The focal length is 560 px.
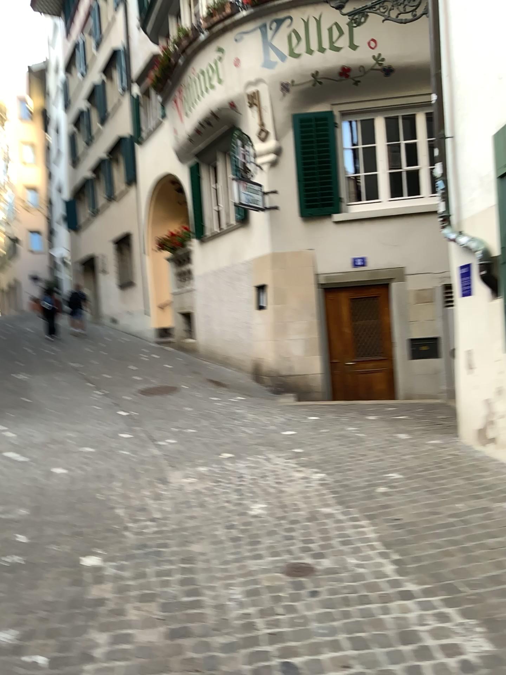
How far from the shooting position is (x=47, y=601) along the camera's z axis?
267cm

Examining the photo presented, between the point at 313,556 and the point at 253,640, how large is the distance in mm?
741

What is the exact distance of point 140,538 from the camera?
3385 mm

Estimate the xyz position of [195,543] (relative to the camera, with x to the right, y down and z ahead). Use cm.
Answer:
(-33, 123, 327)

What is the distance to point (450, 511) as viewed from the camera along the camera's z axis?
3.44m

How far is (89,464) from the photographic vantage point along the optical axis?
4801mm

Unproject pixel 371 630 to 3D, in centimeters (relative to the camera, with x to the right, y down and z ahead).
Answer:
(49, 122, 230)

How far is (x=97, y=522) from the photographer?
365 cm

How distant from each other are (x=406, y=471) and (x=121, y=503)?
7.01ft

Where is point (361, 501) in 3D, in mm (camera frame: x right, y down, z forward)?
(730, 1142, 3773)

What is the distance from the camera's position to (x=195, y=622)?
247cm

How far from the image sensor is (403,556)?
2.89 m

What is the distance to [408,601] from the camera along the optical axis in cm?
247

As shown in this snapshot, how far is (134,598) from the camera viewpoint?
268 centimetres
